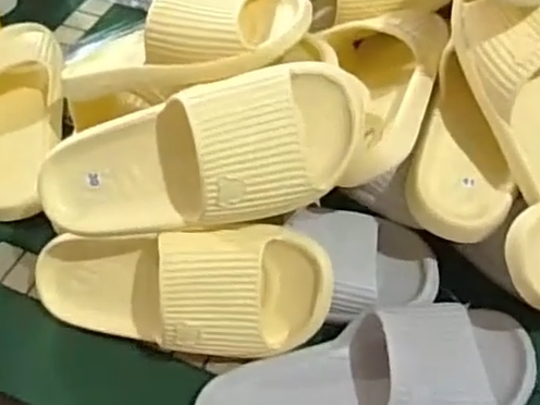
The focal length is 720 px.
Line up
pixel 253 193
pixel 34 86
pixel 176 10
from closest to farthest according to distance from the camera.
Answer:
pixel 253 193, pixel 176 10, pixel 34 86

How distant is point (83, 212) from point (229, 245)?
0.388 feet

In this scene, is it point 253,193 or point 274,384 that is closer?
point 253,193

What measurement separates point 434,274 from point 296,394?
149mm

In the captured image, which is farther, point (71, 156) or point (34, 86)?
point (34, 86)

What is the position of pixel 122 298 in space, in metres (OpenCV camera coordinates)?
(-0.122, 0.080, 0.604)

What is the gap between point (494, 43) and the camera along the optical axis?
0.542m

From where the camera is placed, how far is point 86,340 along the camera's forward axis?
2.003 ft

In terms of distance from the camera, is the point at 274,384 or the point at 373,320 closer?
the point at 373,320

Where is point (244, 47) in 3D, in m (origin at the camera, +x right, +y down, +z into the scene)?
(-0.020, -0.122, 0.568)

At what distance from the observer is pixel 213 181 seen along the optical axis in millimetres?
505

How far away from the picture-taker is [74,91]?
0.670 m

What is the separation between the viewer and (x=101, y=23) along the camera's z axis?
89.2cm

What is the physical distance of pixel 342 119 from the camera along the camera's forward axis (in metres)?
0.527

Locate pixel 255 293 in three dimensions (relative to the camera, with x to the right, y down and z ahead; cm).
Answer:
(-1.1, 6.8, 53.8)

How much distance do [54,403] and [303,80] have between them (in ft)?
1.061

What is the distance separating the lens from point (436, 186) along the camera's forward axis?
0.571 metres

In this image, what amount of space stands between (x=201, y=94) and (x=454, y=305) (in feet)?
0.830

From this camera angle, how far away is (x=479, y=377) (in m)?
0.524

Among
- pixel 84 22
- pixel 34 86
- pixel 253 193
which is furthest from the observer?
pixel 84 22

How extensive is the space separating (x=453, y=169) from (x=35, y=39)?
484mm

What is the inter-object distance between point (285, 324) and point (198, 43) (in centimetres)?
23.2

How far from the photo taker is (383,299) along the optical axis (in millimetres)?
593
